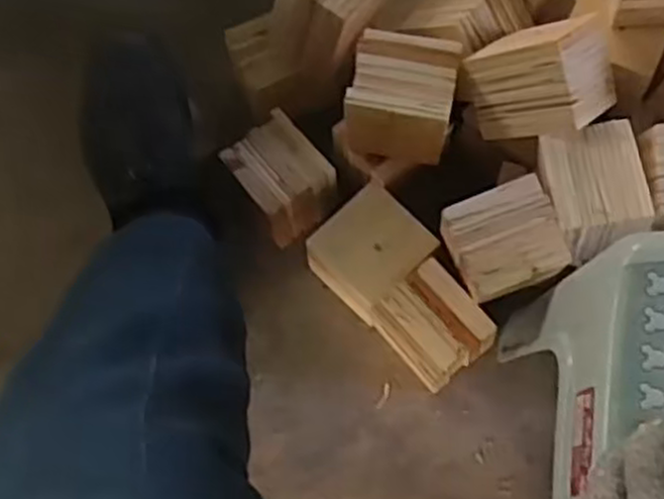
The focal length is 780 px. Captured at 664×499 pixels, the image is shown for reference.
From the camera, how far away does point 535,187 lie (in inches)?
26.40

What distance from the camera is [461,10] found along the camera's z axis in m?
0.756

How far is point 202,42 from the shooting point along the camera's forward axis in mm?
1248

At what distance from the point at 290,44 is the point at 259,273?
0.247 m

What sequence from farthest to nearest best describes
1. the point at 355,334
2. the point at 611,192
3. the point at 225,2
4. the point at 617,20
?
the point at 225,2 → the point at 355,334 → the point at 617,20 → the point at 611,192

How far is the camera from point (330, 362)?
32.08 inches

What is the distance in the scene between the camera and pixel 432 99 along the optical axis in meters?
0.698

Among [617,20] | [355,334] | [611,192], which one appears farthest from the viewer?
[355,334]

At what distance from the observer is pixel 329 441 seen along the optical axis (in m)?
0.782

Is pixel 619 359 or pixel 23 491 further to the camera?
pixel 619 359

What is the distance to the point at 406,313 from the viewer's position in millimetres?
722

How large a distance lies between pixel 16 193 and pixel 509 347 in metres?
0.657

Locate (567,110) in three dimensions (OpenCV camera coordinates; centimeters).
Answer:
(20.2, -11.9, 66.3)

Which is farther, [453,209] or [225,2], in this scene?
[225,2]

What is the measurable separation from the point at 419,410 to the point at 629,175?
30.7 centimetres

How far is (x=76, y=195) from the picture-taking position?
3.575 feet

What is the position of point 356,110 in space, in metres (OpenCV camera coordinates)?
(0.023, -0.126, 0.707)

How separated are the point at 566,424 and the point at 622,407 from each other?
2.61 inches

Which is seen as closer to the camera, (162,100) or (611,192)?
(611,192)

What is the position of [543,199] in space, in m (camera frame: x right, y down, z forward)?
(0.182, -0.043, 0.666)

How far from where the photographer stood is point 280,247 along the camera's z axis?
0.867 m

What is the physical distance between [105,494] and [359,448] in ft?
1.545

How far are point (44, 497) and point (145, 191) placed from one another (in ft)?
1.481
